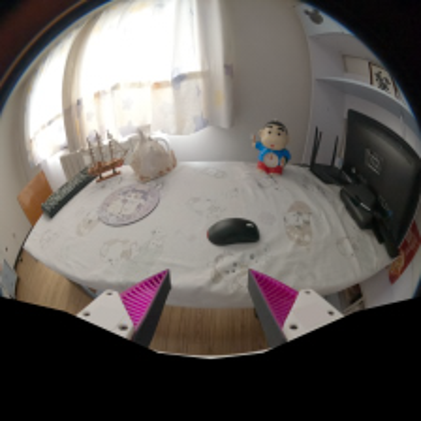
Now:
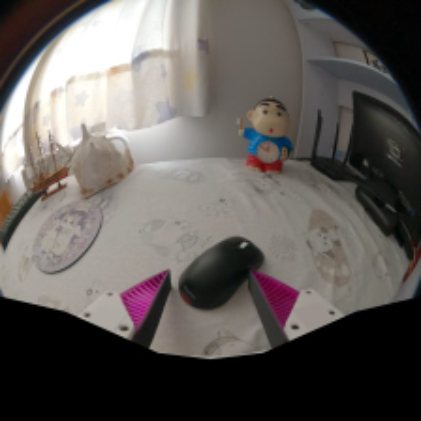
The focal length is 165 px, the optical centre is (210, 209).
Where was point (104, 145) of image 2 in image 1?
[158, 148]
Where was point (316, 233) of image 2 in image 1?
[292, 214]
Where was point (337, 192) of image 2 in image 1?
[323, 192]
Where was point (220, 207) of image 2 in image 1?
[234, 194]
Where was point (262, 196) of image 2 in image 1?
[261, 189]
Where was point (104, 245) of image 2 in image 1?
[163, 209]
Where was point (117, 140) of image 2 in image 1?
[161, 141]
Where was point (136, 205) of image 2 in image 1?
[182, 189]
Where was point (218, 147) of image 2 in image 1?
[240, 152]
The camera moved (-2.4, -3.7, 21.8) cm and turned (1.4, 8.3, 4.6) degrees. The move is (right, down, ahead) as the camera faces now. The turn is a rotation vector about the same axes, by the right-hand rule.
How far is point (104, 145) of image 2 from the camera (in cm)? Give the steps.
Same point in image 1: (158, 148)
Lens distortion: too large to triangulate
Estimated depth: about 34.7 cm
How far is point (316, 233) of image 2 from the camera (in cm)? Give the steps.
Same point in image 1: (292, 214)
Lens distortion: too large to triangulate
Estimated depth: about 26.8 cm
